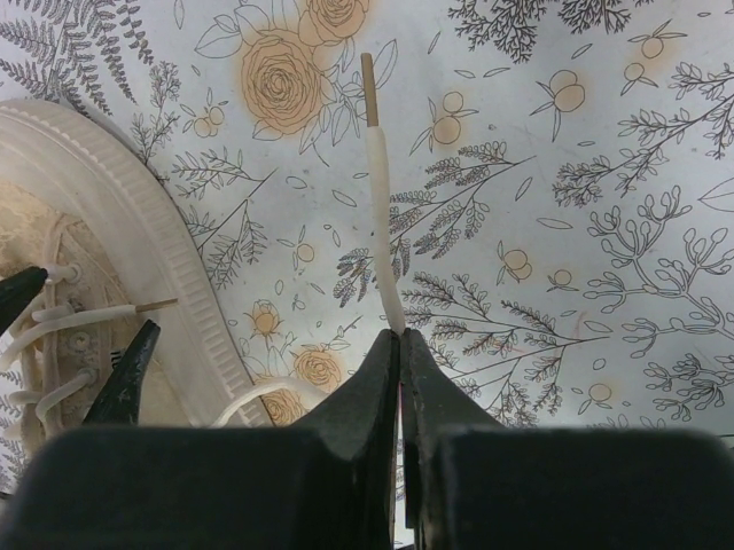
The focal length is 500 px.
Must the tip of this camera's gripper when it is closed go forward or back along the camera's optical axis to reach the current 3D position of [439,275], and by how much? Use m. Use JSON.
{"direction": "forward", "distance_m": 0.071}

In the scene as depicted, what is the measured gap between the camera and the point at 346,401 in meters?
0.09

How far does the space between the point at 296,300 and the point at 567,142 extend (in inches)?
5.77

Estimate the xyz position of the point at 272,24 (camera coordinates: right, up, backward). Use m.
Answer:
(-0.040, 0.106, -0.214)

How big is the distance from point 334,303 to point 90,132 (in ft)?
0.47

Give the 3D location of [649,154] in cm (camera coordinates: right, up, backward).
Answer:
(10.3, 4.4, -17.3)

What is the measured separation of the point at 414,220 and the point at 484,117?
5.2 centimetres

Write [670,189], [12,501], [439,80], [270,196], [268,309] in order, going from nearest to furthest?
[12,501] → [670,189] → [439,80] → [270,196] → [268,309]

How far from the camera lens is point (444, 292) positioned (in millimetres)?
222

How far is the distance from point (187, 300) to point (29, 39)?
158 mm

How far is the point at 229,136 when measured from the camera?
0.24 meters

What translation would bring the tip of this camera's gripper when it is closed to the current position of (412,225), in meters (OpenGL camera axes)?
(0.010, 0.042, -0.069)

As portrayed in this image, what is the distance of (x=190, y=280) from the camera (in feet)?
0.85

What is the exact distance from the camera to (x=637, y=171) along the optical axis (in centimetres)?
17.7

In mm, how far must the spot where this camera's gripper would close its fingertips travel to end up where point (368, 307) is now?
92

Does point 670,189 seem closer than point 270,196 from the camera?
Yes

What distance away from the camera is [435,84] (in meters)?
0.20

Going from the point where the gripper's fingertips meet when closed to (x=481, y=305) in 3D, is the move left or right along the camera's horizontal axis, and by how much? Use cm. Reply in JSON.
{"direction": "right", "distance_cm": 4.0}

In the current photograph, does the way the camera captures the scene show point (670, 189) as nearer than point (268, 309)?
Yes

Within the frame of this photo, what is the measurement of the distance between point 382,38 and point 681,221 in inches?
5.33

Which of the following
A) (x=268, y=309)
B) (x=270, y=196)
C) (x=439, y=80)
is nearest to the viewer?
(x=439, y=80)

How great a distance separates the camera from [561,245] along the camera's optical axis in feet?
0.64

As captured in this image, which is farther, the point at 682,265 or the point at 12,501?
the point at 682,265

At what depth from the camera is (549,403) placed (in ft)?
0.72

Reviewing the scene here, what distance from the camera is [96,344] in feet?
0.76

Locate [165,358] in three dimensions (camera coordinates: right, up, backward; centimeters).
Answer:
(-9.6, -4.0, -24.3)

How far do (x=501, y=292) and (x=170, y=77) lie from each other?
18.5 centimetres
